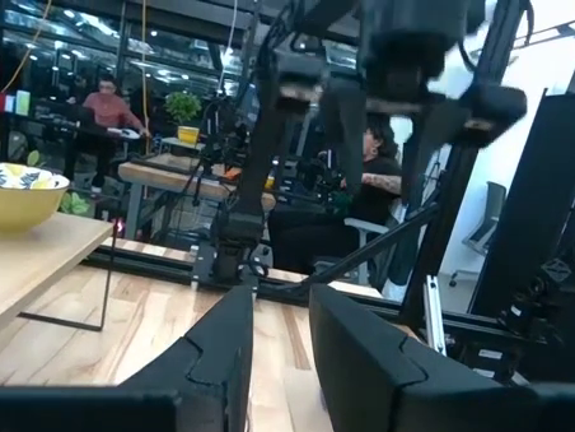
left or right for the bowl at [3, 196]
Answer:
left
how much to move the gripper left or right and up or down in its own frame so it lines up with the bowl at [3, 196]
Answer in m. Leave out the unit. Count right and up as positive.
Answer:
[-0.227, -0.038]
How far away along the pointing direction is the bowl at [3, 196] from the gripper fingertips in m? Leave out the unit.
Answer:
0.255
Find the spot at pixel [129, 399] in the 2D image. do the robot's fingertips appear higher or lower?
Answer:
higher
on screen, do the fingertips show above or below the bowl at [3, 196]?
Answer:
below
